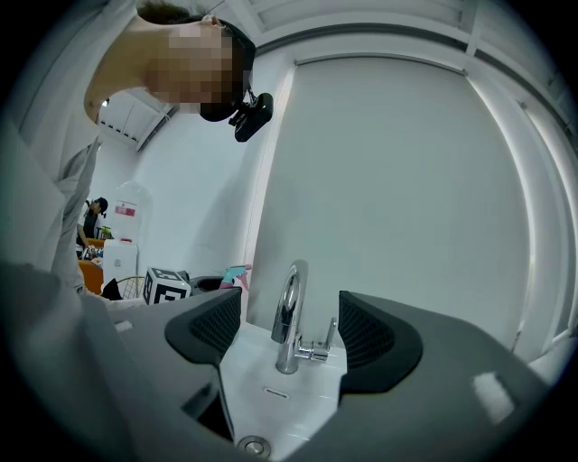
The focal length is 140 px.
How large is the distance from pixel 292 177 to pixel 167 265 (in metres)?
0.715

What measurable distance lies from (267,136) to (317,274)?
59.8 cm

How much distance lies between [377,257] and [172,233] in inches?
33.25

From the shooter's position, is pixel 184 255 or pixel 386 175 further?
pixel 184 255

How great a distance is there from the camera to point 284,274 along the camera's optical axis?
45.1 cm

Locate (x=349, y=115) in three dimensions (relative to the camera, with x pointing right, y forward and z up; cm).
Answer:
(27.1, 48.7, 51.1)

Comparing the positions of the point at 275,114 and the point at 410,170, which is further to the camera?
the point at 275,114

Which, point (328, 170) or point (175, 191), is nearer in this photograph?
point (328, 170)

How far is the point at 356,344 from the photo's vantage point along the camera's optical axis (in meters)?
0.060

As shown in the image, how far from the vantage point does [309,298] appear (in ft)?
1.340

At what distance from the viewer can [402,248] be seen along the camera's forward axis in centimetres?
34.6

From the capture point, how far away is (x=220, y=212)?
16.83 inches

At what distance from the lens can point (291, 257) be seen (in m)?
0.457

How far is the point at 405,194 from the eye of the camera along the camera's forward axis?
36.7 cm

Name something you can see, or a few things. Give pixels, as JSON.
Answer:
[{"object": "drain", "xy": [255, 447]}, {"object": "faucet", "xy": [289, 317]}]

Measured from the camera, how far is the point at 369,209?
1.317 ft

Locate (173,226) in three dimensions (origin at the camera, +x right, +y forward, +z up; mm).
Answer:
(-558, 543, 1)

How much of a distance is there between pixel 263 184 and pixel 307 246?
0.306 m
